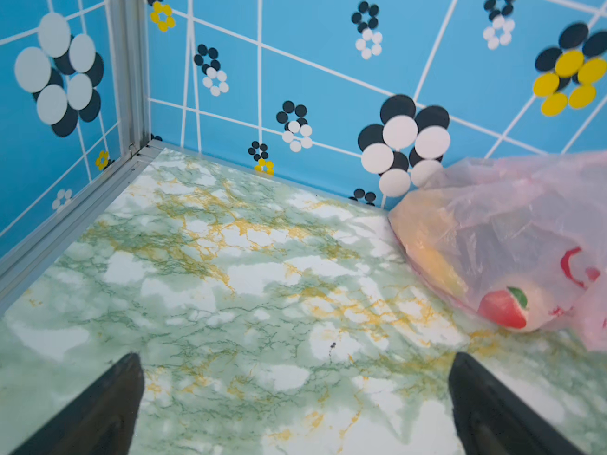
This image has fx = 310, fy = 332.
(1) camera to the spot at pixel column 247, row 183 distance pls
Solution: About 21.0 in
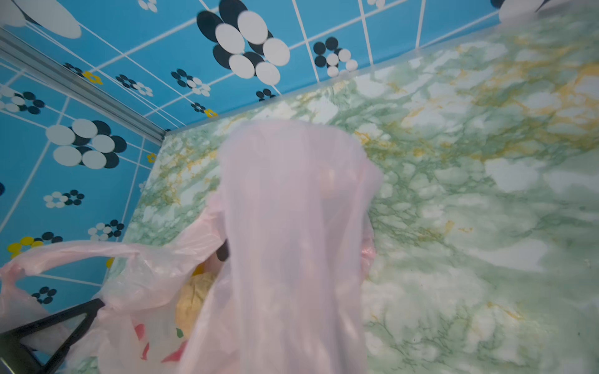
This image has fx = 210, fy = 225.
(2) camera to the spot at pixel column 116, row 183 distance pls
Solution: About 23.7 in
